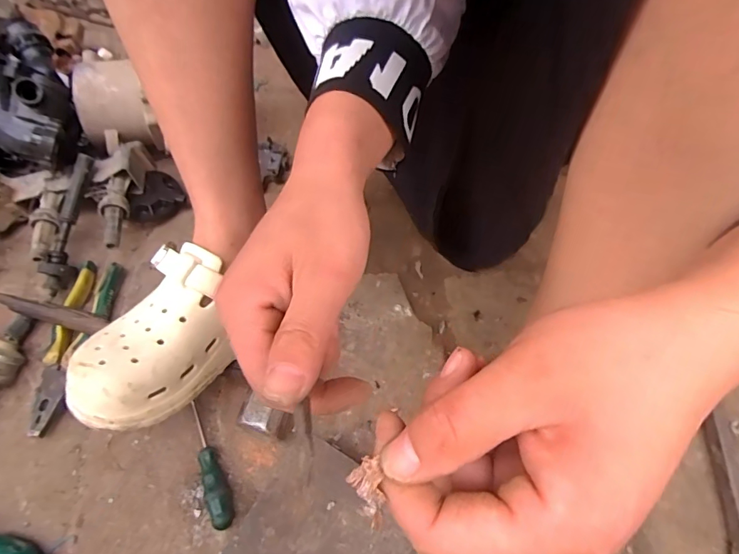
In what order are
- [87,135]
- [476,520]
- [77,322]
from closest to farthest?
[476,520]
[77,322]
[87,135]

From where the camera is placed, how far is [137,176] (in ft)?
1.746

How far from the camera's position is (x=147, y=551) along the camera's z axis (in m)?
0.369

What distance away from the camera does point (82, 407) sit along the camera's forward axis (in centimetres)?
32.2

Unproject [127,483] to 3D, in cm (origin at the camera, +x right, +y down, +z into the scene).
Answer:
(-21.8, 18.5, 39.4)

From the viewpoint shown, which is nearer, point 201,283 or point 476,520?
point 476,520

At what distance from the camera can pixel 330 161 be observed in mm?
224

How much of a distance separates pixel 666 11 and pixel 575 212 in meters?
0.106

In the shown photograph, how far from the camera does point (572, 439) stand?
14.3 centimetres

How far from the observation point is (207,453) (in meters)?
0.400

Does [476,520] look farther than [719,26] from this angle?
No

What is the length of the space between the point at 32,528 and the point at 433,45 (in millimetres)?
498

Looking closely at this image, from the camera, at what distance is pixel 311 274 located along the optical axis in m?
0.193

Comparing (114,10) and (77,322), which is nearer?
(114,10)

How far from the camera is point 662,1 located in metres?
0.188

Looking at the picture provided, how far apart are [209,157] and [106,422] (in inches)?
8.59

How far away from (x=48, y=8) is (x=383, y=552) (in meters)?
1.069

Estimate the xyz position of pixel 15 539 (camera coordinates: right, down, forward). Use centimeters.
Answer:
(-29.5, 21.9, 35.6)

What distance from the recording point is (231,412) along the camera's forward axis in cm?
43.0

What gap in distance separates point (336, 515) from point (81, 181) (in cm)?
45.5

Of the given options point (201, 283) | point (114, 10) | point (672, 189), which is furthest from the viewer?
point (201, 283)

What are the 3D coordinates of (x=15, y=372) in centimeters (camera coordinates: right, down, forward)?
(-35.9, 9.7, 43.4)

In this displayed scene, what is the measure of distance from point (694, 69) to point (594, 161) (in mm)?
62
